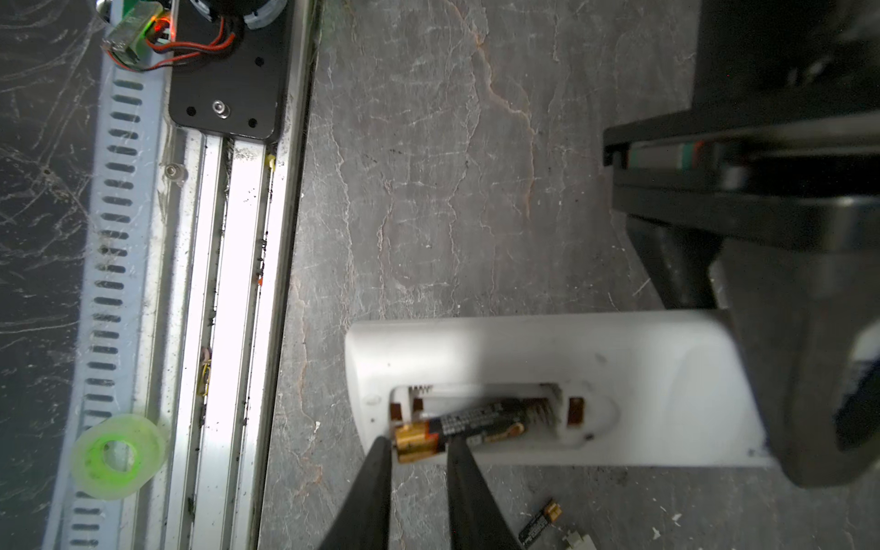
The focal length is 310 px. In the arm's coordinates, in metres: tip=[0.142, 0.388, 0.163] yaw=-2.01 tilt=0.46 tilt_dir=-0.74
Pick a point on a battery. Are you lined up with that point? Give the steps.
Battery: at (476, 421)
Going straight down, the gripper lands at: (416, 445)
Error right in the picture ≈ 0.019 m
Error up in the picture ≈ 0.006 m
Picture right, in the arm's axes = (cos(yaw), sin(yaw)) = (cos(-2.01), sin(-2.01)) = (-0.425, -0.905)
Picture up, in the arm's axes = (-sin(yaw), cos(yaw)) = (0.905, -0.425)
Move = error right * picture right + error up * picture up = 0.019 * (-0.425, -0.905) + 0.006 * (0.905, -0.425) = (-0.003, -0.020) m
New position = tip + move = (0.142, 0.388) + (-0.003, -0.020) = (0.139, 0.368) m
Length of the move = sqrt((-0.003)^2 + (-0.020)^2) = 0.02022 m
Lined up (within 0.02 m)? 0.02022 >= 0.02, so no
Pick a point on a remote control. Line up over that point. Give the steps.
Remote control: at (547, 362)
Going straight down, the gripper lands at: (416, 445)
Error right in the picture ≈ 0.036 m
Error up in the picture ≈ 0.026 m
Picture right, in the arm's axes = (cos(yaw), sin(yaw)) = (cos(-2.01), sin(-2.01)) = (-0.425, -0.905)
Picture up, in the arm's axes = (-sin(yaw), cos(yaw)) = (0.905, -0.425)
Move = error right * picture right + error up * picture up = 0.036 * (-0.425, -0.905) + 0.026 * (0.905, -0.425) = (0.008, -0.044) m
New position = tip + move = (0.142, 0.388) + (0.008, -0.044) = (0.150, 0.344) m
Length of the move = sqrt(0.008^2 + (-0.044)^2) = 0.045 m
Already lined up (within 0.02 m)? 0.045 >= 0.02, so no
